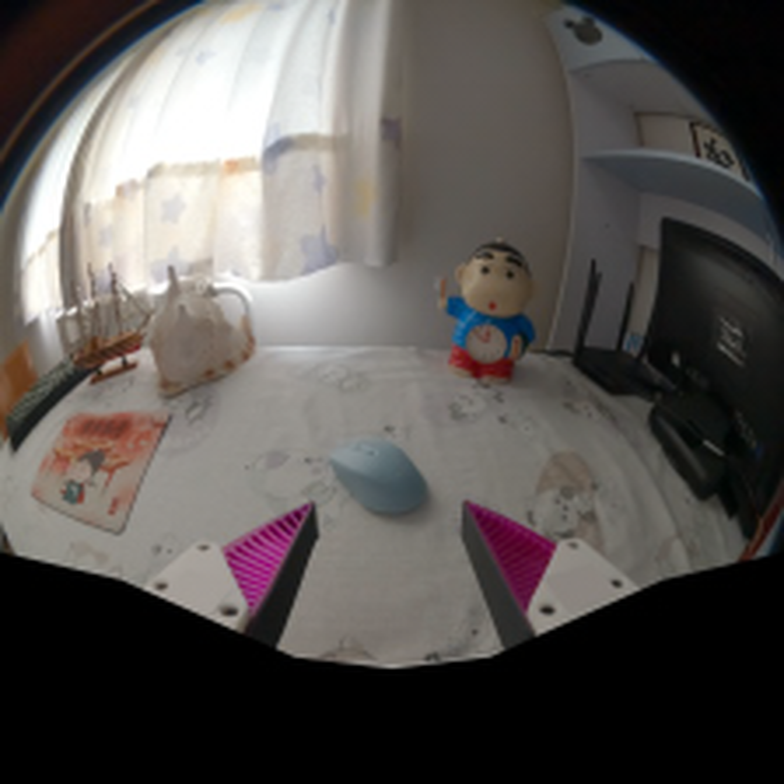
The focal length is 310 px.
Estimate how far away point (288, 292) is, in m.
0.732
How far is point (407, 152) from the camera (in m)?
0.553
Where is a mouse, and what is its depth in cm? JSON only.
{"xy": [376, 470], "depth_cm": 26.6}
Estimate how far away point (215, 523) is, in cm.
22.6
